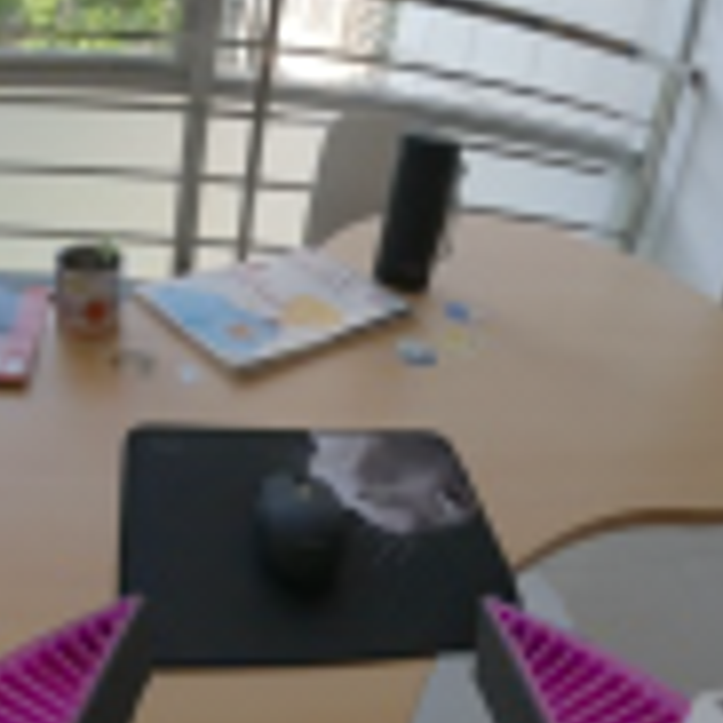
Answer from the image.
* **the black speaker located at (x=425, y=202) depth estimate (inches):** 34.4
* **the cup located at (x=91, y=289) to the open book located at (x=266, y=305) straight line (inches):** 8.5
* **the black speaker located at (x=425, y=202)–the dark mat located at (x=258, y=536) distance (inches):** 20.5
